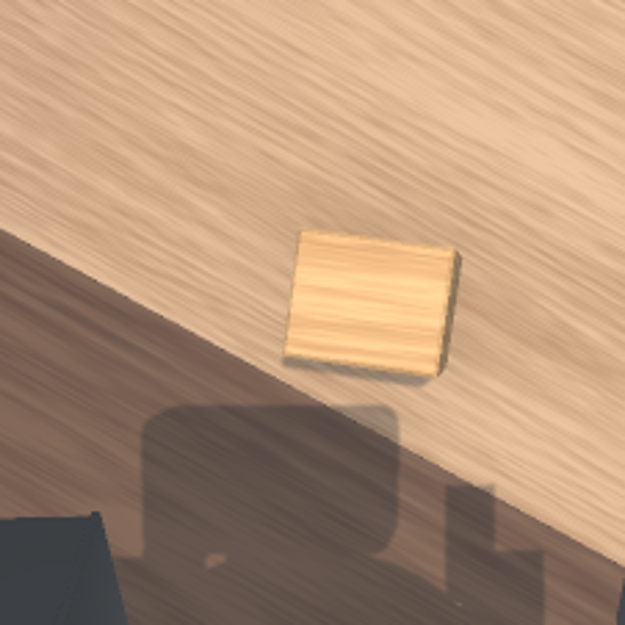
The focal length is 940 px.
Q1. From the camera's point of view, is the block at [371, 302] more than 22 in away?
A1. No.

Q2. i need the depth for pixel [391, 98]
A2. 32.5 cm.

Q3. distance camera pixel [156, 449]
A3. 34.3 cm.

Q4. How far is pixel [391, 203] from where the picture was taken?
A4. 32.5 cm.

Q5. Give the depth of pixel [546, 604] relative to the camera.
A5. 31.5 cm.

